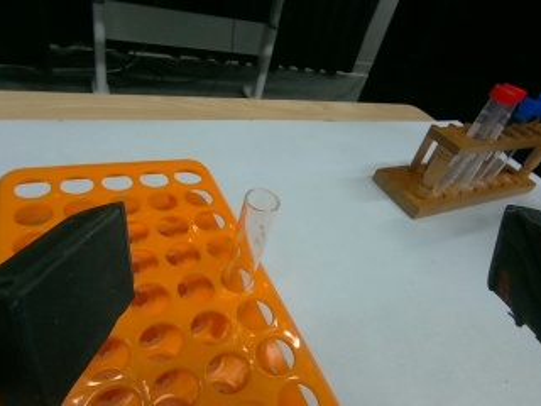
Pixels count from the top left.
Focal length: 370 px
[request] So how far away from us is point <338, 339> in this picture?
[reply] 0.236 metres
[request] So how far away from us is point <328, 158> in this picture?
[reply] 0.417 metres
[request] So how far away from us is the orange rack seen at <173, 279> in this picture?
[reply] 0.181 metres
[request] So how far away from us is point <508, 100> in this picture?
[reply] 0.317 metres
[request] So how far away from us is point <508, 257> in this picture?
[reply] 0.079 metres
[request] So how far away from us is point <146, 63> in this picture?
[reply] 1.949 metres
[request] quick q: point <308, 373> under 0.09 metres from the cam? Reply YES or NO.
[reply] NO
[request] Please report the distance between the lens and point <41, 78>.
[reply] 1.613 metres
